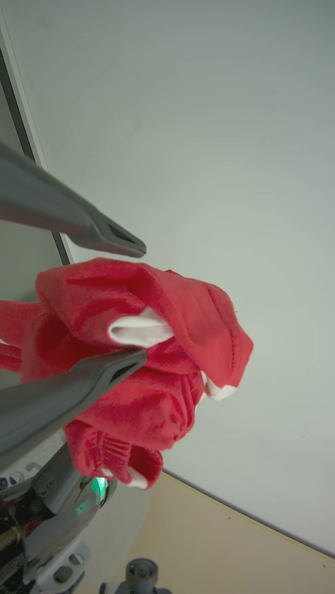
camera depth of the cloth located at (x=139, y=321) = 9.5 cm
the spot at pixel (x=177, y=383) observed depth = 11.5 cm
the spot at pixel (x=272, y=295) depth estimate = 51.3 cm
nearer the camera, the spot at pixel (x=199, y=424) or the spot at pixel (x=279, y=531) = The spot at pixel (x=199, y=424)
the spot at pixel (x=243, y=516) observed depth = 118.6 cm
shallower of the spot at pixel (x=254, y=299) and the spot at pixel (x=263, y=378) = The spot at pixel (x=254, y=299)
